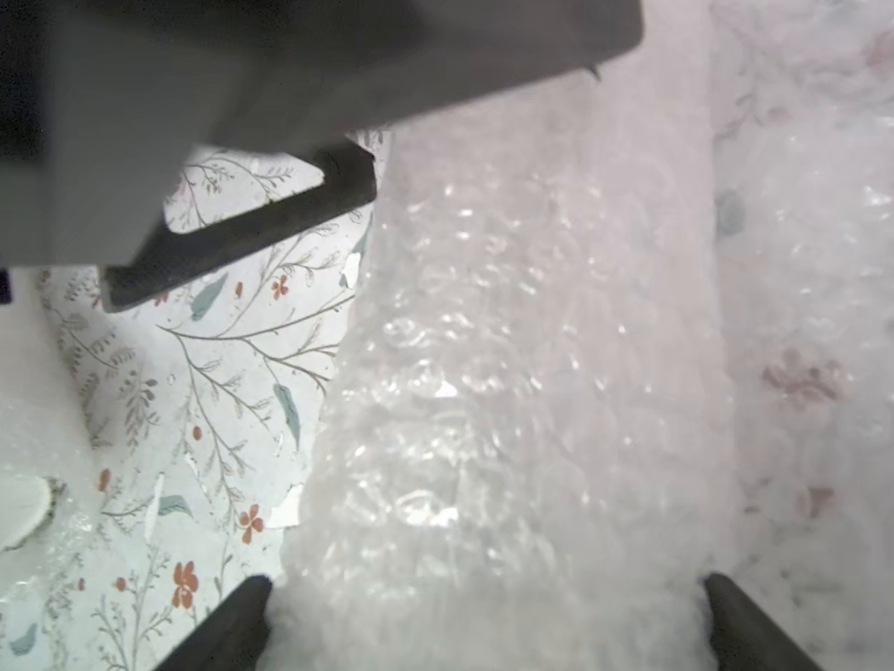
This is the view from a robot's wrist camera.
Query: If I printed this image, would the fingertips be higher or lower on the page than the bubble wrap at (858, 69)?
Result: In the image, the fingertips appear lower than the bubble wrap at (858, 69).
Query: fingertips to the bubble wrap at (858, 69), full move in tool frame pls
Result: The end effector reaches the bubble wrap at (858, 69) with its fingertips after moving 0.109 m to the right, 0.089 m up and 0.098 m forward.
